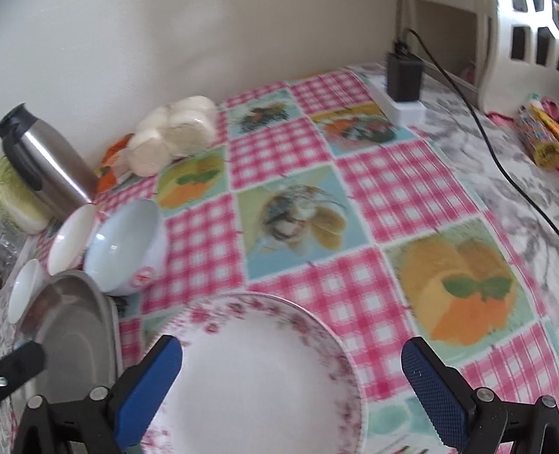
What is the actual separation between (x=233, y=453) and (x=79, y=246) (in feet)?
1.169

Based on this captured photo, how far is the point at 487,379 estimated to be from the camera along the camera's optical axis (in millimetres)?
129

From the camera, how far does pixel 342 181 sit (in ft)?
0.923

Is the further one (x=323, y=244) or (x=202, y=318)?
(x=323, y=244)

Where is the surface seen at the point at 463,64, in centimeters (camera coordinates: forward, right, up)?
(48.6, 48.2, 46.2)

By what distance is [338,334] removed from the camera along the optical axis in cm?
18.8

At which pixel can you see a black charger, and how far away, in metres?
[403,74], 0.271 metres

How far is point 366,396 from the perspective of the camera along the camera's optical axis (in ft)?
0.502

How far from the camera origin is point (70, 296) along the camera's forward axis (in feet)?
0.743

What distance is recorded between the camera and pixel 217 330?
0.673ft

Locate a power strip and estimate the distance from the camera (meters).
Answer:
(408, 113), 0.306 meters

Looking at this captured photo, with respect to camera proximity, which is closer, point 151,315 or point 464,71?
point 151,315

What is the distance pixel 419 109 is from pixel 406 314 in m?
0.275

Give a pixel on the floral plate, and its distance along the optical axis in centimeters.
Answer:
[258,404], 16.5 centimeters

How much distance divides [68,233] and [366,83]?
1.804 feet

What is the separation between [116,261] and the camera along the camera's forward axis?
26.3 cm

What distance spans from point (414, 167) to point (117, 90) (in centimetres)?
59.1

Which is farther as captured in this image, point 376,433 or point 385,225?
point 385,225

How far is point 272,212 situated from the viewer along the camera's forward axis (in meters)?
0.280

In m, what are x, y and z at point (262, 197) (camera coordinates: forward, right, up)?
(0.296, -0.019, 0.033)
